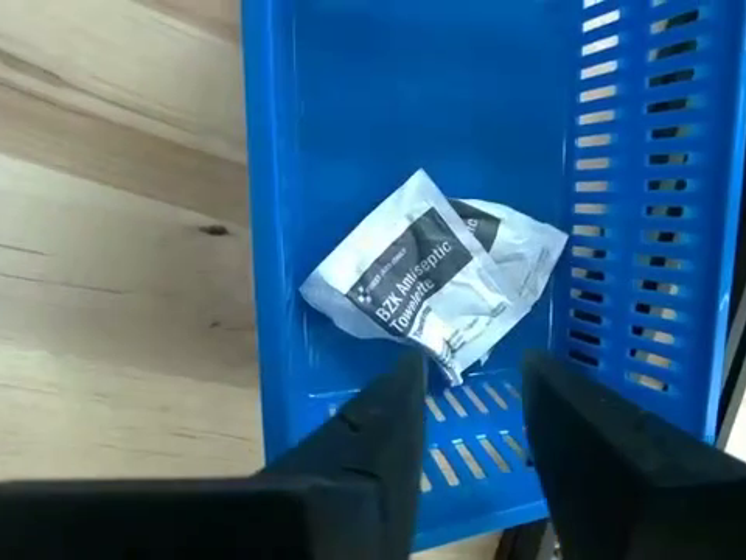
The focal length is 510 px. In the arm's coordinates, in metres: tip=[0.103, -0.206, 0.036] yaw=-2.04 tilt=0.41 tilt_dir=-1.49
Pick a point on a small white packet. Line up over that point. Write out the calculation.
Small white packet: at (411, 287)
Spot straight below the gripper: (429, 331)
Error right in the picture ≈ -0.004 m
Error up in the picture ≈ 0.012 m
Picture right, in the arm's axes = (cos(yaw), sin(yaw)) = (cos(-2.04), sin(-2.04)) = (-0.452, -0.892)
Picture up, in the arm's axes = (-sin(yaw), cos(yaw)) = (0.892, -0.452)
Move = error right × picture right + error up × picture up = -0.004 × (-0.452, -0.892) + 0.012 × (0.892, -0.452) = (0.013, -0.002) m
New position = tip + move = (0.103, -0.206) + (0.013, -0.002) = (0.116, -0.208) m
Length of the move = √(0.013² + (-0.002)²) = 0.013 m
Lined up to begin with (within 0.02 m)? 0.013 < 0.02, so yes
